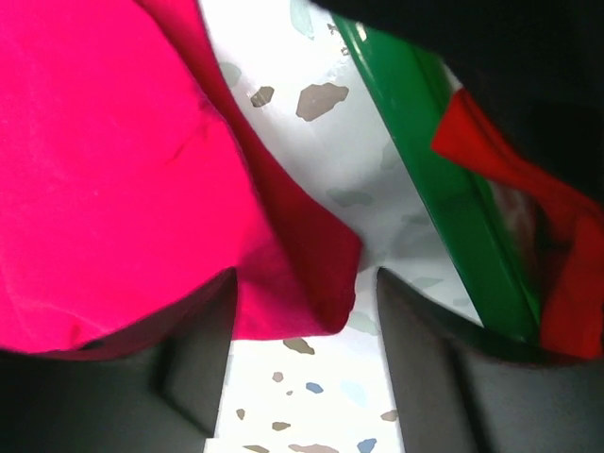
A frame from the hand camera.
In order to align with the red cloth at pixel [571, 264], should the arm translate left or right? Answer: The red cloth at pixel [571, 264]? right.
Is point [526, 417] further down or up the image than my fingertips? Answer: Point [526, 417] is further down in the image.
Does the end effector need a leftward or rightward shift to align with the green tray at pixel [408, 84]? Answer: Right, judging by the image.
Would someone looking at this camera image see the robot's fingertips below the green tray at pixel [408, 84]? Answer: Yes.
